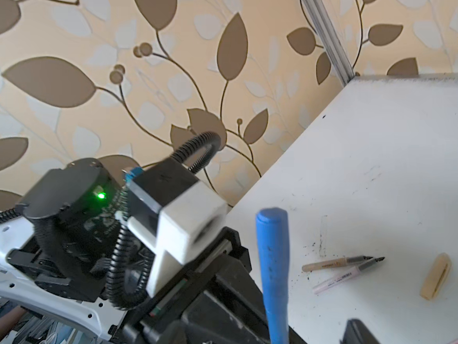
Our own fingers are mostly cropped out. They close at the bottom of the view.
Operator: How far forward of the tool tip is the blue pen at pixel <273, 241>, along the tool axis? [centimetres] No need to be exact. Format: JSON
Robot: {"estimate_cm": 2}
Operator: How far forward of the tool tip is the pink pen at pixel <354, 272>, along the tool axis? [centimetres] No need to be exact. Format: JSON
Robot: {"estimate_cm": 24}
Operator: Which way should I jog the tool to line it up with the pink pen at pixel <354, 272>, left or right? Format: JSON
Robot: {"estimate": "right"}
